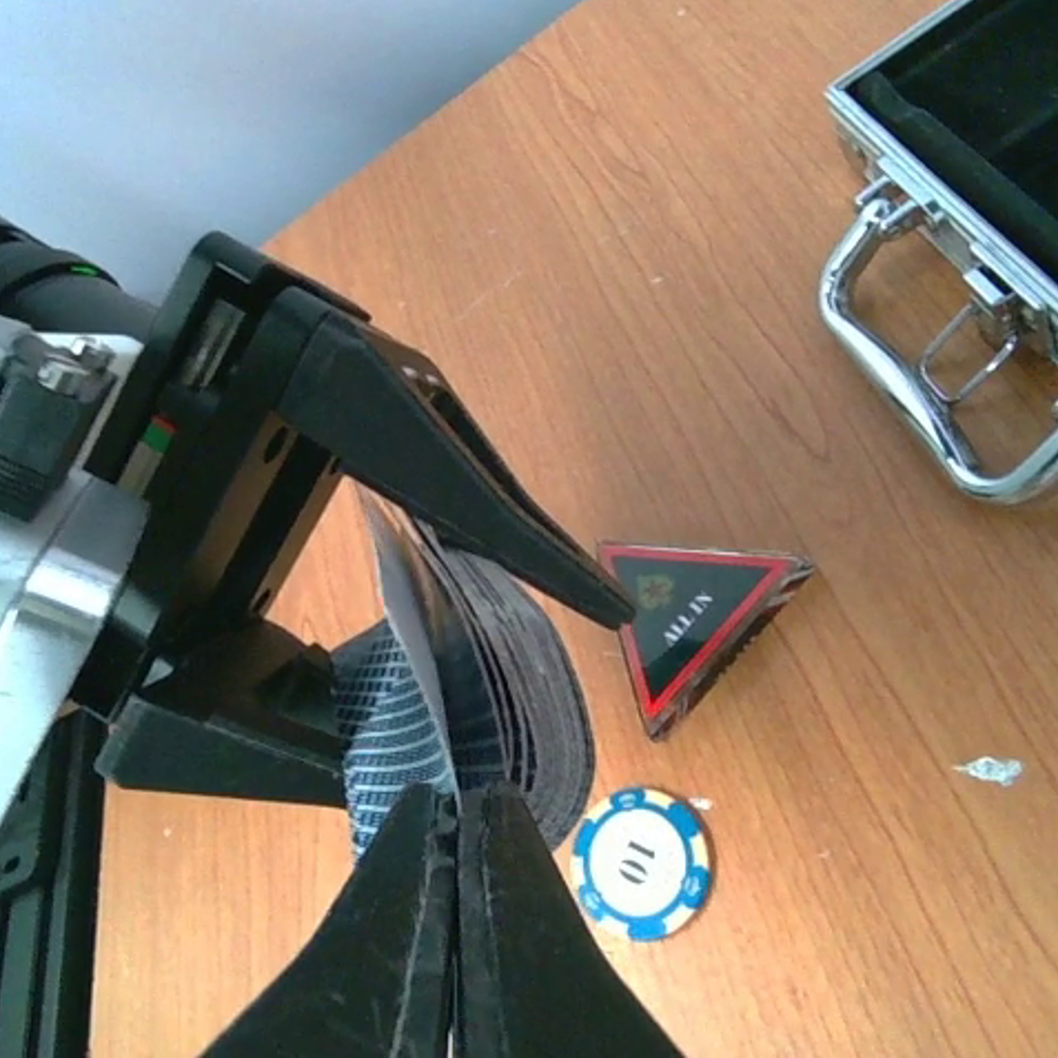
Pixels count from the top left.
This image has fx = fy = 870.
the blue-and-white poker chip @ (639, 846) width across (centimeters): 3.9
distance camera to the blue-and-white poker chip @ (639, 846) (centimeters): 24.0
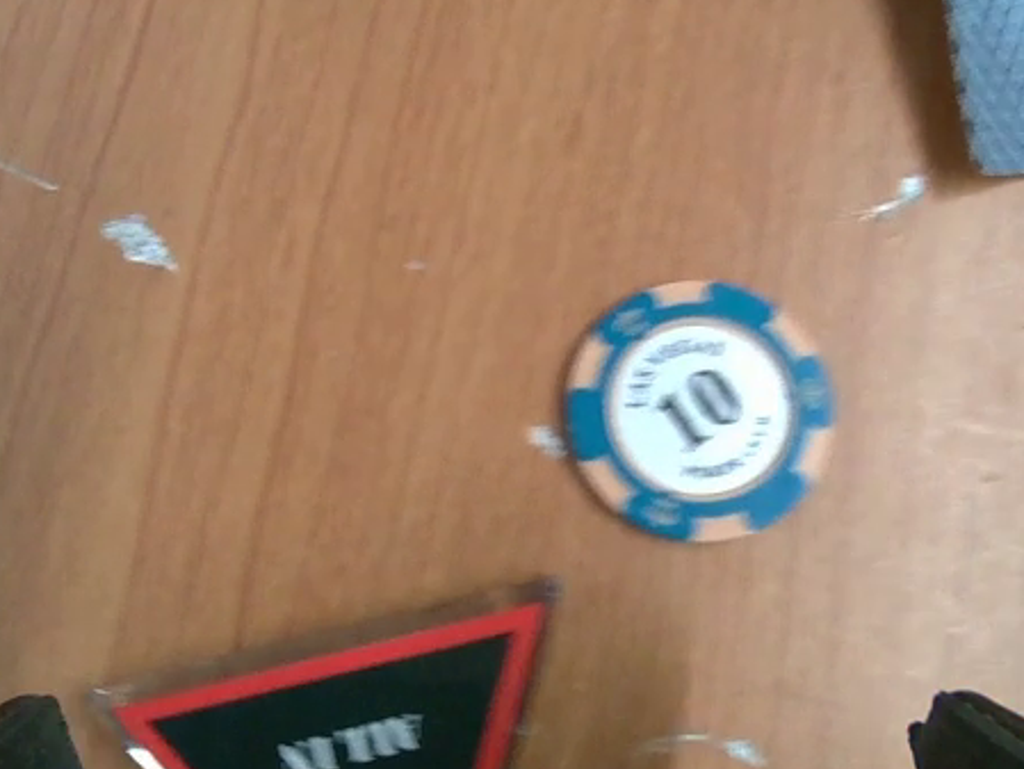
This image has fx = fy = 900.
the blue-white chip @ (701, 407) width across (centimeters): 4.1
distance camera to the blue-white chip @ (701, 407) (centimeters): 13.5
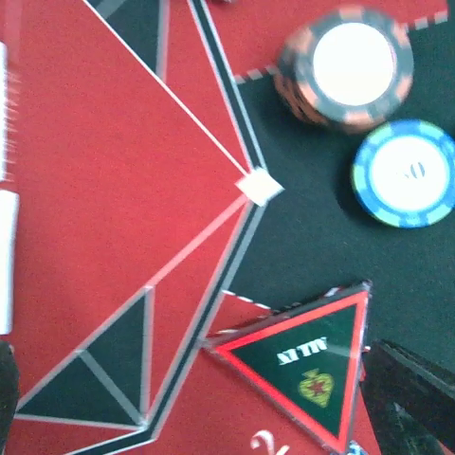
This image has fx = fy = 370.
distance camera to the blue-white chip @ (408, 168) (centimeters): 13.7
